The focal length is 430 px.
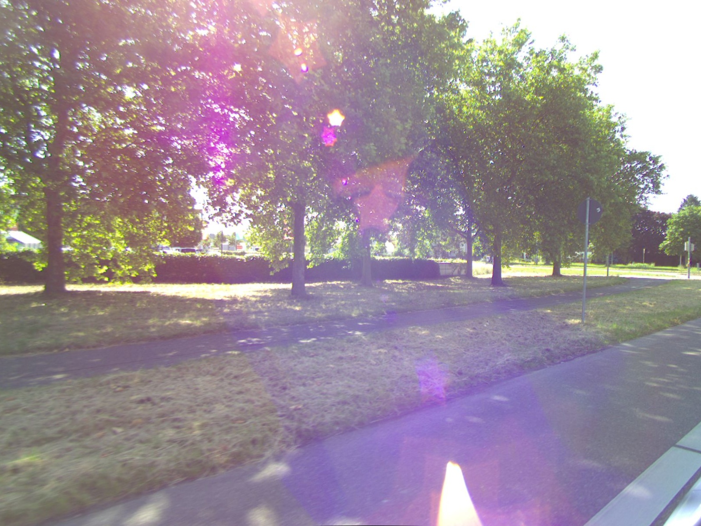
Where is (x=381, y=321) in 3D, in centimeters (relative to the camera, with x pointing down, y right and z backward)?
(142, 78, -1096)

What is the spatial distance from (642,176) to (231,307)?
34844mm

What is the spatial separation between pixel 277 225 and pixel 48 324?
54.9ft

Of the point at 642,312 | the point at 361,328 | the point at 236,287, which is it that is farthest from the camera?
the point at 236,287

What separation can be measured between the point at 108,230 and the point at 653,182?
38147 millimetres

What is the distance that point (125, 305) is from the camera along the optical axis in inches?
545

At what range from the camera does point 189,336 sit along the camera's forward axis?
8797 mm

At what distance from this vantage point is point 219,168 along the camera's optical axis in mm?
11703

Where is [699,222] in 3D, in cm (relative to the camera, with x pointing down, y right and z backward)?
(-609, 5479, -6600)

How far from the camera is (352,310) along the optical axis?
1284 centimetres

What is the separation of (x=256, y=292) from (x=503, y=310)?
464 inches

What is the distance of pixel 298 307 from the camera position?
45.5ft

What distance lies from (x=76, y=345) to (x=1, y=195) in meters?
15.7

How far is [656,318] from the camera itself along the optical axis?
10503 mm

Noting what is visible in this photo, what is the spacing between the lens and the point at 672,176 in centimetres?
3308

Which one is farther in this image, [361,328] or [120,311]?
[120,311]

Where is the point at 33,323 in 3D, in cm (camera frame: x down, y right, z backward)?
(127, -690, -982)

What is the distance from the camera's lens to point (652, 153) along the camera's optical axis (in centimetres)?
3352

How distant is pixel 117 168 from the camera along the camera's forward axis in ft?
36.2

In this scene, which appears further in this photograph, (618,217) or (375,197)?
(618,217)

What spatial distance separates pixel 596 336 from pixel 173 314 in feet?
32.3

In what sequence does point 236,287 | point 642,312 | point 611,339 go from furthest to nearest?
1. point 236,287
2. point 642,312
3. point 611,339

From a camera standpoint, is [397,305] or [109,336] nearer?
[109,336]
